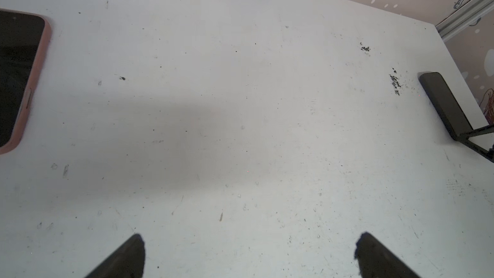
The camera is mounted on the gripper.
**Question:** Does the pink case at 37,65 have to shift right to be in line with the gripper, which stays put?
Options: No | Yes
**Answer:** Yes

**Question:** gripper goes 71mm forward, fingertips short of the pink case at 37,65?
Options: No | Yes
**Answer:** Yes

